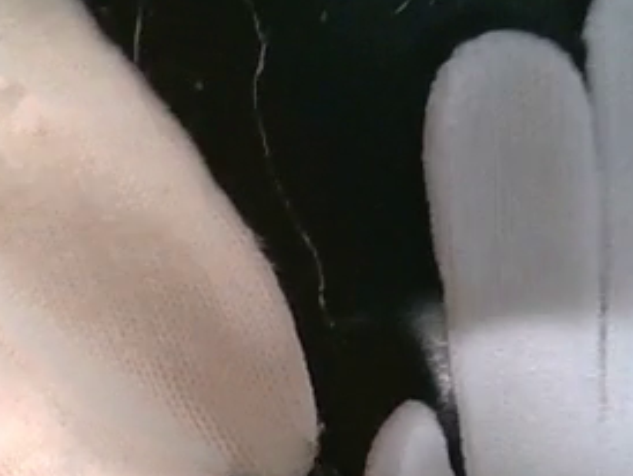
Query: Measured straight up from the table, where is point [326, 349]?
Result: About 0.000 m
